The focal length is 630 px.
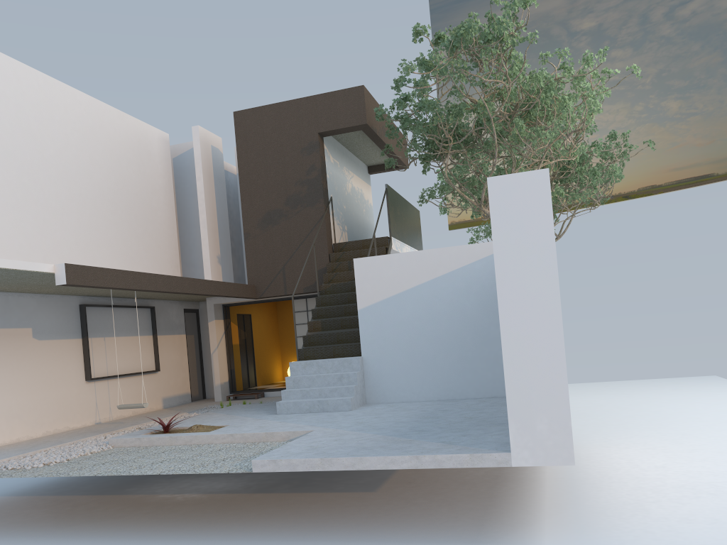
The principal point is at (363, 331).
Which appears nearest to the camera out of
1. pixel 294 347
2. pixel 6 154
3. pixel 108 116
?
pixel 6 154

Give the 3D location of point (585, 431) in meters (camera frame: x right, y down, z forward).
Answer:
(3.48, 1.57, 9.85)

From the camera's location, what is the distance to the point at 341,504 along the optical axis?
22.2 feet

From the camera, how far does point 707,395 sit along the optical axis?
12.7 meters

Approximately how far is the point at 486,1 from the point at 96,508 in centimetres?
2220

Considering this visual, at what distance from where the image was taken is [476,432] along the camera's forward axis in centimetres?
619

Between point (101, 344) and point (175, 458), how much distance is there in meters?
4.88

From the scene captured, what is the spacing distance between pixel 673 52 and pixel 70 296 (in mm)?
18963

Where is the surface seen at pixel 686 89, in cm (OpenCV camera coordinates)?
(996, -746, 1931)

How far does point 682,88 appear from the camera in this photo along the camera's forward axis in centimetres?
1938

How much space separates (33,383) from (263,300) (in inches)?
194

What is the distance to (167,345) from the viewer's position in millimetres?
12818

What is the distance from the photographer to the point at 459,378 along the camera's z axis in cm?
921

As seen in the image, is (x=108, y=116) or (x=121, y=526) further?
(x=108, y=116)

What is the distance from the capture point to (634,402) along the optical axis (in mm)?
12662

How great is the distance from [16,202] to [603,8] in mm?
19451

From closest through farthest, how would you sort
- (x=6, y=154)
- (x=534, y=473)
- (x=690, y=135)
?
(x=534, y=473) → (x=6, y=154) → (x=690, y=135)

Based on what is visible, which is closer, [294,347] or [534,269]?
[534,269]

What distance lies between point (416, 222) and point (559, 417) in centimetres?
1024

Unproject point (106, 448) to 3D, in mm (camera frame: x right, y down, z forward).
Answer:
(-3263, 1486, 7948)

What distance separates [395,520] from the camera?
605 cm

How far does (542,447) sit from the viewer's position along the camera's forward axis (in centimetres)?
501

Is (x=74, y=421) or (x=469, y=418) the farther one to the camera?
(x=74, y=421)
